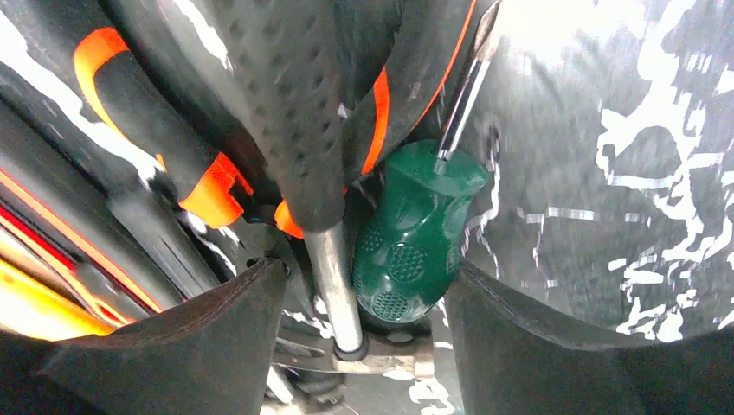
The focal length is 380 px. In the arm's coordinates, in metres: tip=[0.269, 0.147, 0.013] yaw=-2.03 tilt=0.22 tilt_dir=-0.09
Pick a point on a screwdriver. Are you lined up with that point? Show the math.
Screwdriver: pixel (406, 252)
Spot straight below the gripper: (347, 255)
Offset right in the image ≈ 0.020 m
Offset up in the image ≈ 0.027 m
Image right, in the arm's axes = (cos(yaw), sin(yaw)) = (cos(-2.03), sin(-2.03)) = (-0.443, -0.896)
Image up, in the arm's axes = (-sin(yaw), cos(yaw)) = (0.896, -0.443)
Move = offset right * image right + offset up * image up = 0.020 * (-0.443, -0.896) + 0.027 * (0.896, -0.443) = (0.015, -0.030) m
New position = tip + move = (0.269, 0.147) + (0.015, -0.030) = (0.284, 0.117) m
Length of the move = sqrt(0.015^2 + (-0.030)^2) = 0.034 m
Lined up (within 0.02 m)? 0.034 >= 0.02, so no
